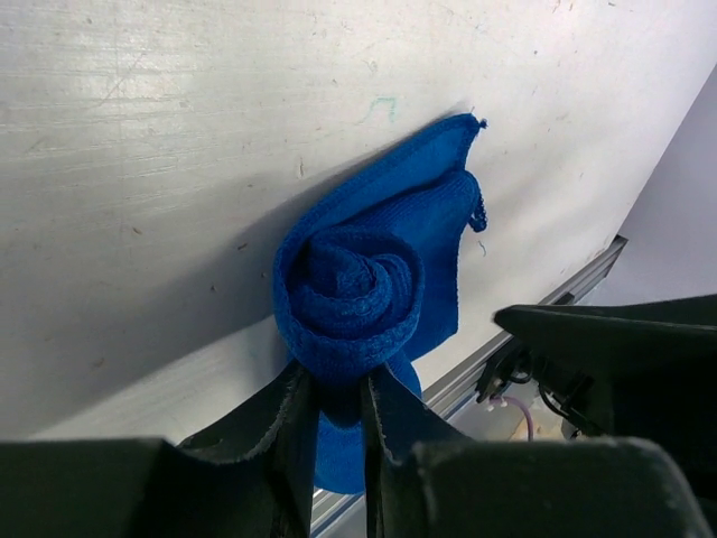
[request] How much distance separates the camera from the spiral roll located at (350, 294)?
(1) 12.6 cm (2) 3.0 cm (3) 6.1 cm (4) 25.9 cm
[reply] 1
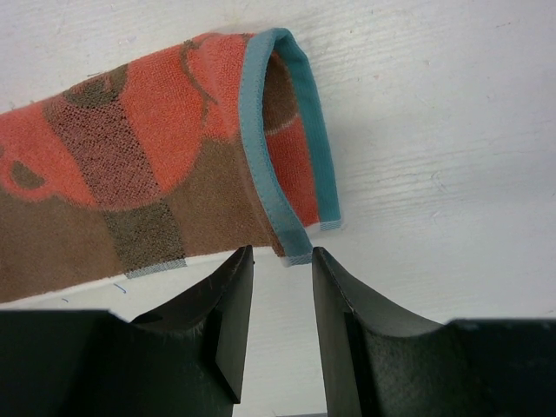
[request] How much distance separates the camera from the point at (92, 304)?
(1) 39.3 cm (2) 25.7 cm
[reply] 2
